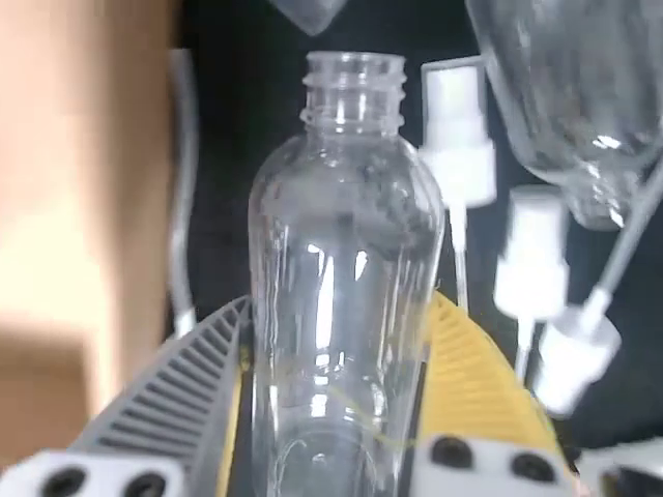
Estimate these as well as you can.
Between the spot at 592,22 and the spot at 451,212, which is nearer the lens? spot at 592,22
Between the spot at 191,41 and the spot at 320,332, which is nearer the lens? spot at 320,332
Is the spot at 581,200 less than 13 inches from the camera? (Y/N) Y
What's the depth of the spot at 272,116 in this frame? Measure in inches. 6.0
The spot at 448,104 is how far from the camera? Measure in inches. 5.6
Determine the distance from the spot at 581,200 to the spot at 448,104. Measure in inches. 2.2
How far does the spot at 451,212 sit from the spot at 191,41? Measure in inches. 3.9
